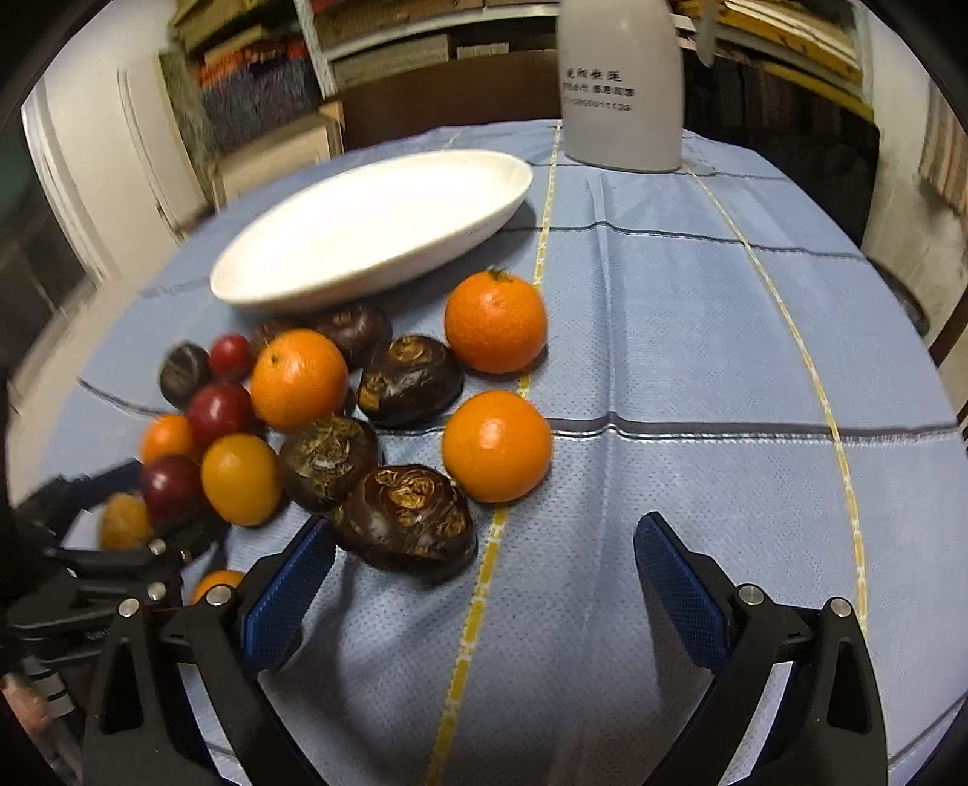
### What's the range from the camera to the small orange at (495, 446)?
10.9 centimeters

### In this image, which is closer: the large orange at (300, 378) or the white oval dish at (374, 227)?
The large orange

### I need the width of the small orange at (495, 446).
3.3 centimeters

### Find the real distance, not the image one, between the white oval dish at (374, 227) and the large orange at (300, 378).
19.0 centimeters

